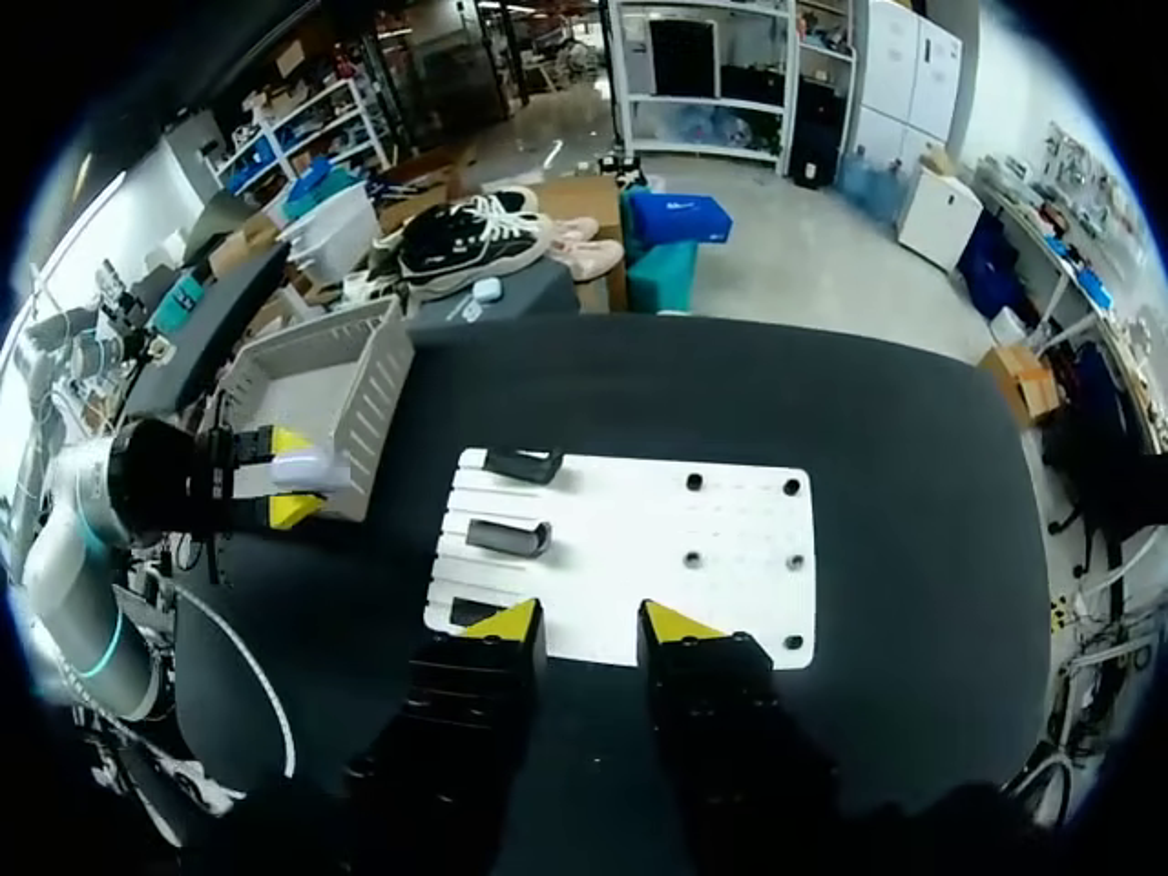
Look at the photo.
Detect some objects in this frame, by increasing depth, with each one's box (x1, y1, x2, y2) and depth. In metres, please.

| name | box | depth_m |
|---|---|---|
| white board with holes | [423, 449, 816, 670] | 0.267 |
| gray plastic basket | [223, 297, 414, 522] | 0.422 |
| black sneaker | [400, 197, 553, 299] | 0.576 |
| white computer mouse | [473, 277, 502, 303] | 0.617 |
| beige shoe | [548, 241, 624, 283] | 0.763 |
| beige shoe | [555, 217, 599, 243] | 0.815 |
| cardboard box | [531, 175, 628, 312] | 0.985 |
| blue plastic box | [630, 192, 732, 246] | 1.061 |
| teal storage bin | [628, 241, 697, 314] | 1.071 |

